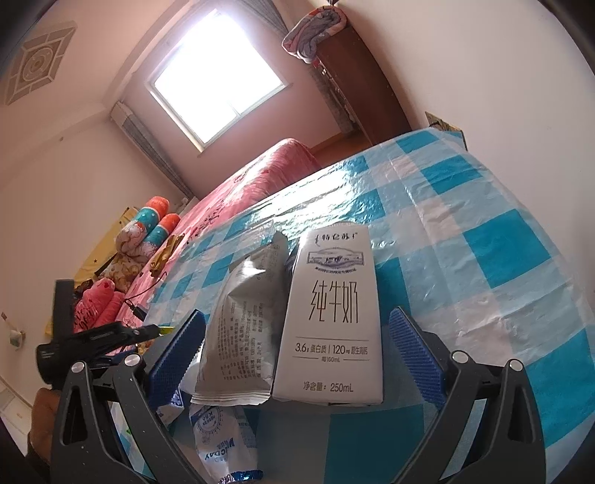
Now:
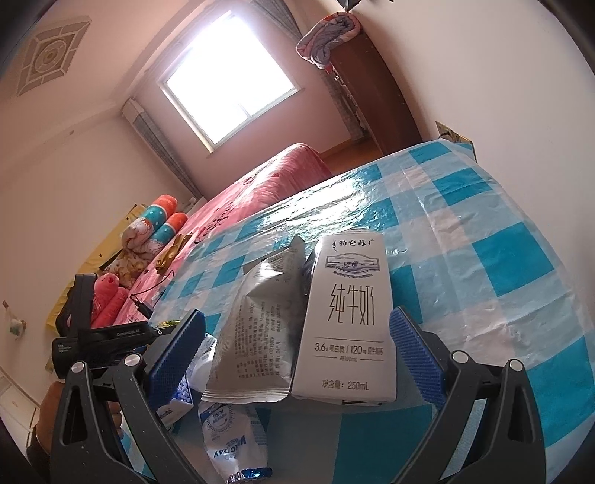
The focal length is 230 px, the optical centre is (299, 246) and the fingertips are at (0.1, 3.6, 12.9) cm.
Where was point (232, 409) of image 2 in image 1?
[221, 411]
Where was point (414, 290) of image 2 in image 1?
[402, 283]
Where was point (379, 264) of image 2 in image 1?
[364, 257]
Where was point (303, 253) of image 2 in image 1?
[285, 250]
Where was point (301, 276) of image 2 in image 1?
[284, 273]
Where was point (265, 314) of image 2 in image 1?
[246, 313]
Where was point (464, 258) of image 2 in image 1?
[456, 248]
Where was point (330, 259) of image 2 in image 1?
[312, 254]
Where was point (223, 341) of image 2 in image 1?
[208, 342]
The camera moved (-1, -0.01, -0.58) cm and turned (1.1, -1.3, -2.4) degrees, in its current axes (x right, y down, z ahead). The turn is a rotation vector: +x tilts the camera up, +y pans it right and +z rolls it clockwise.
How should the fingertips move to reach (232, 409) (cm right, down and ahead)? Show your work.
Same point in image 1: (221, 411)
Lens distortion: too large to triangulate
Estimated depth: about 13.4 cm
Right of the camera: about -4.9 cm
Down from the camera: about 12.1 cm
Offset = (right, down, depth) - fingertips = (-4.9, 12.1, 13.4) - (0.1, 3.6, 12.9) = (-5.0, 8.5, 0.5) cm
Between the fingers? no
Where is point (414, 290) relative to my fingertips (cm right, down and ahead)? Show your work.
Same point in image 1: (402, 283)
Lens distortion: too large to triangulate
Estimated depth: about 15.5 cm
Right of the camera: about 8.7 cm
Down from the camera: about 3.3 cm
Offset = (right, down, depth) - fingertips = (8.7, 3.3, 15.5) - (0.1, 3.6, 12.9) = (8.6, -0.3, 2.6) cm
Between the fingers? no
